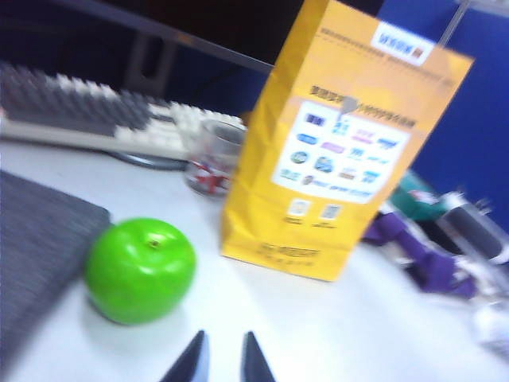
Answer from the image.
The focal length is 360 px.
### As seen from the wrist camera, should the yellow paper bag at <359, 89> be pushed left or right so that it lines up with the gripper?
Left

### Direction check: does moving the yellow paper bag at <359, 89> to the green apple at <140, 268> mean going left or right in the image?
Left

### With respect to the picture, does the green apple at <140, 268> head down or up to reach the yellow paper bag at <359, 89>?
Up

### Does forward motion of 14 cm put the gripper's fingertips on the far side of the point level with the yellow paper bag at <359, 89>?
Nope

